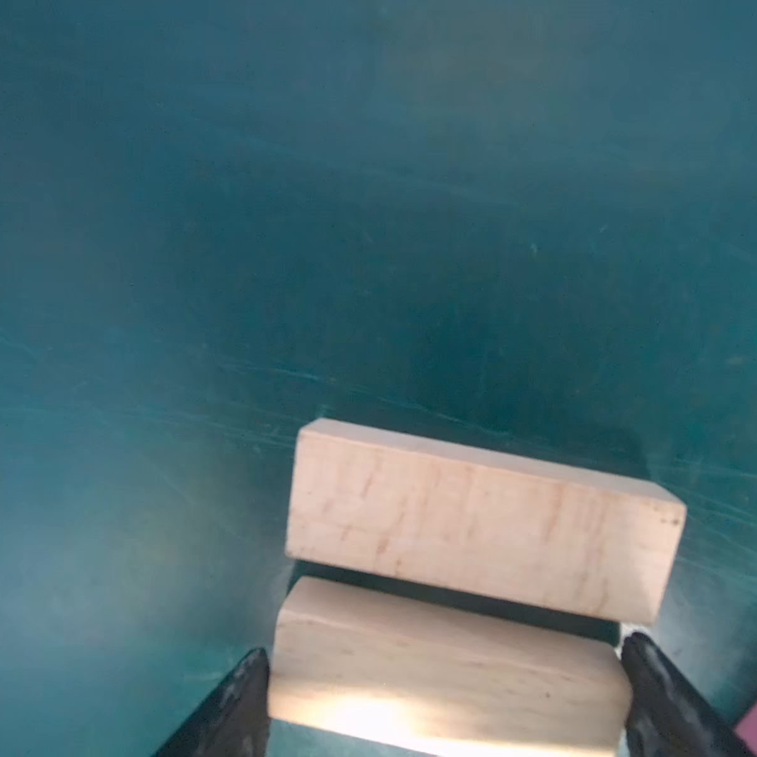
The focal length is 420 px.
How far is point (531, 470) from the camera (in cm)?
8.2
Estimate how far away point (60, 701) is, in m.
0.112
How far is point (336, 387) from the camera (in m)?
0.095
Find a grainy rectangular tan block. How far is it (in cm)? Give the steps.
Pixel: (466, 518)
Edge pixels: (293, 485), (673, 559)
Size in the image = sqrt((673 - 293)^2 + (559 - 485)^2) = 387 px
True size: about 7.4 cm
Depth = focal length * true size / size in the image = 420 * 7.4 / 387 = 8.0 cm
